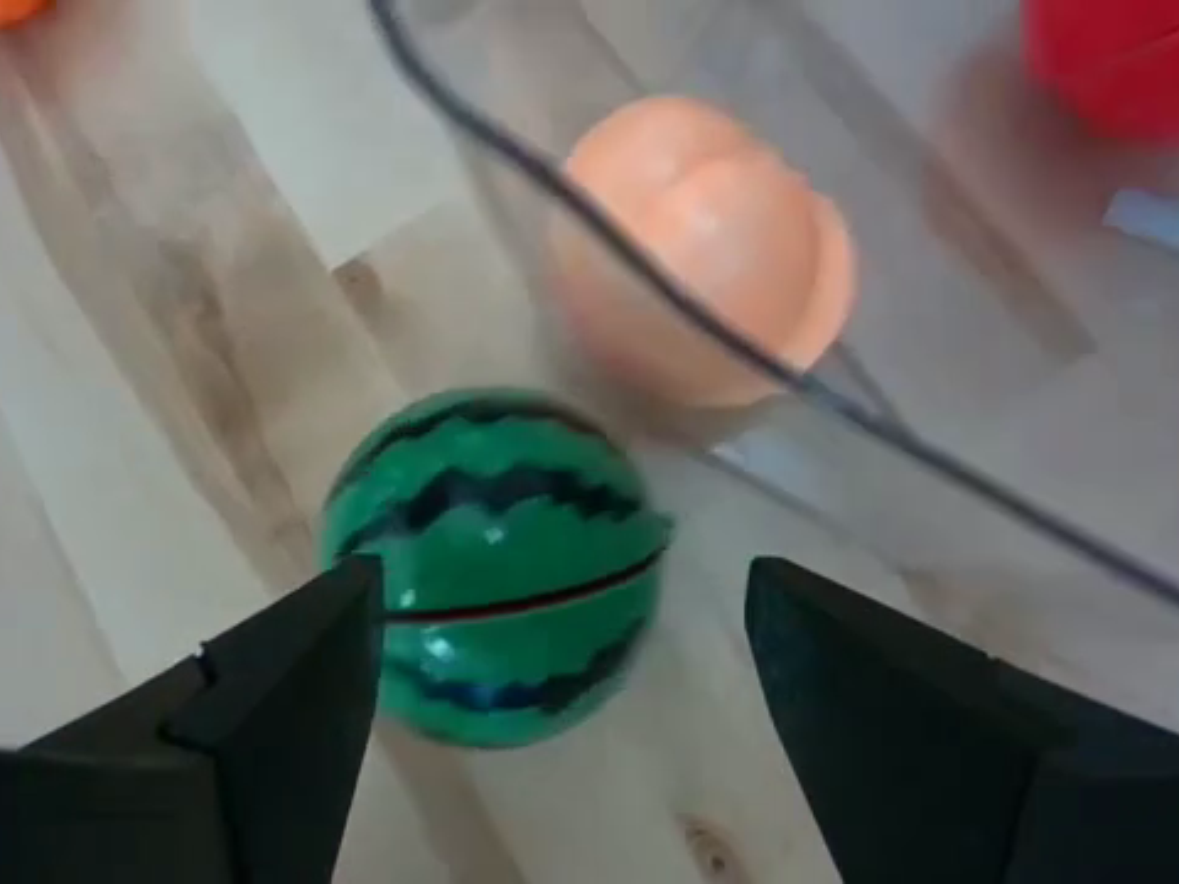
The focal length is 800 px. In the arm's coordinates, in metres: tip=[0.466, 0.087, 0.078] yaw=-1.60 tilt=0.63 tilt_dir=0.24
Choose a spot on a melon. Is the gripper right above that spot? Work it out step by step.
Melon: pixel (494, 563)
Spot straight below the gripper: (577, 594)
Gap right in the picture ≈ -0.011 m
Gap up in the picture ≈ 0.005 m
Picture right, in the arm's axes = (cos(yaw), sin(yaw)) = (cos(-1.60), sin(-1.60)) = (-0.029, -1.000)
Picture up, in the arm's axes = (-sin(yaw), cos(yaw)) = (1.000, -0.029)
Move = gap right × picture right + gap up × picture up = -0.011 × (-0.029, -1.000) + 0.005 × (1.000, -0.029) = (0.005, 0.011) m
New position = tip + move = (0.466, 0.087) + (0.005, 0.011) = (0.471, 0.098) m
Distance to move = √(0.005² + 0.011²) = 0.012 m
Lined up (within 0.02 m)? 0.012 < 0.02, so yes
